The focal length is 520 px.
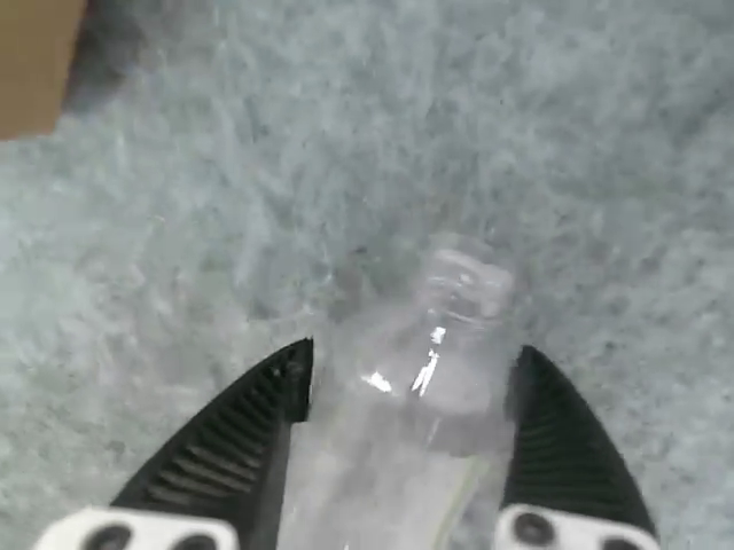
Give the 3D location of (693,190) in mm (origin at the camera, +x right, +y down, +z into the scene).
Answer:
(74, -20, 121)

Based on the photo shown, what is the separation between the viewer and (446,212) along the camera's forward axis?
0.122m

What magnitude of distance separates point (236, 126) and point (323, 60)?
24mm

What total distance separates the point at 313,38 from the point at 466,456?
0.115m

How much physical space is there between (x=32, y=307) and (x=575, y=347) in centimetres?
13.8

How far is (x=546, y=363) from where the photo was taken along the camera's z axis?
11.7 centimetres

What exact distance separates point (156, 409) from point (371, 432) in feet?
0.191

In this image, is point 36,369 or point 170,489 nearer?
point 170,489

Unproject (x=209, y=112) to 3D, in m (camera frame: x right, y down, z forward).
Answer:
(-0.037, -0.036, 0.114)

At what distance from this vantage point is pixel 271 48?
11.0 centimetres

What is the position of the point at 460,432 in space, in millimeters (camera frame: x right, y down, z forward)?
(23, 44, 144)

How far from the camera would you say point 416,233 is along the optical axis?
0.405 feet

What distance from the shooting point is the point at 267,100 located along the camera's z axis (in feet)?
0.371

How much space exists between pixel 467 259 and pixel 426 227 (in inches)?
0.52

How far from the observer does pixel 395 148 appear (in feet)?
0.383

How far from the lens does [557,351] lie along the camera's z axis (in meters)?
0.136

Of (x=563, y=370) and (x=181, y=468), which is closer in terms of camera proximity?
(x=181, y=468)

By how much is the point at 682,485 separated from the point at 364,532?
9.6 centimetres

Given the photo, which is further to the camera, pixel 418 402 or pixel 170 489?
pixel 418 402

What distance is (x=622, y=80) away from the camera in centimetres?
11.3

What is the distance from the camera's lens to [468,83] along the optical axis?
0.369 ft
